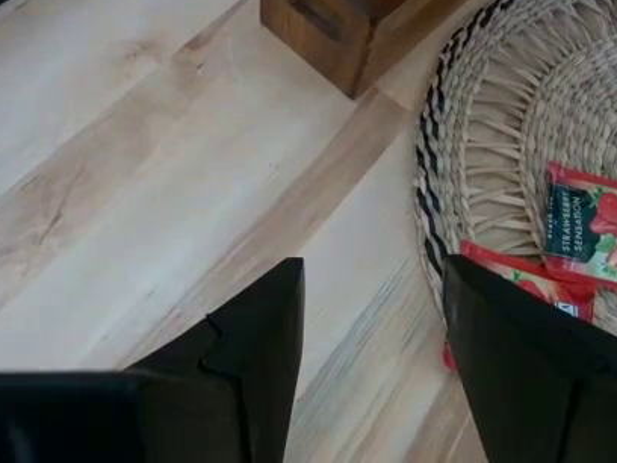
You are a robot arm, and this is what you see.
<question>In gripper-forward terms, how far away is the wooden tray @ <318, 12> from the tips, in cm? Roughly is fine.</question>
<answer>18</answer>
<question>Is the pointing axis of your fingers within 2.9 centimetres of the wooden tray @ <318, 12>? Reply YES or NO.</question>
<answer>NO.</answer>
